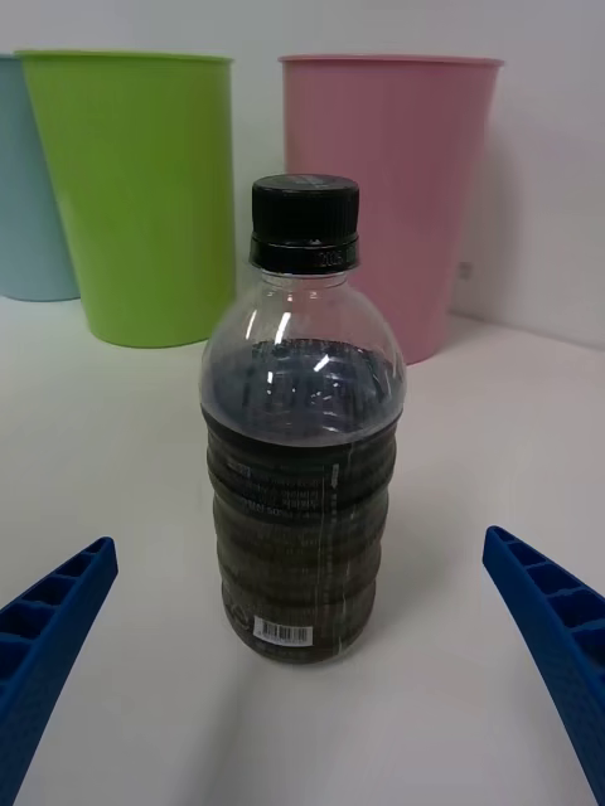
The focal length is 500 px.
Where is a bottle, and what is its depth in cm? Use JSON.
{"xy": [304, 428], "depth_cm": 14.1}
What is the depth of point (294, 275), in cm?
13.5
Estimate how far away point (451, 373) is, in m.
0.425
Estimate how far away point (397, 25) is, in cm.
43.5
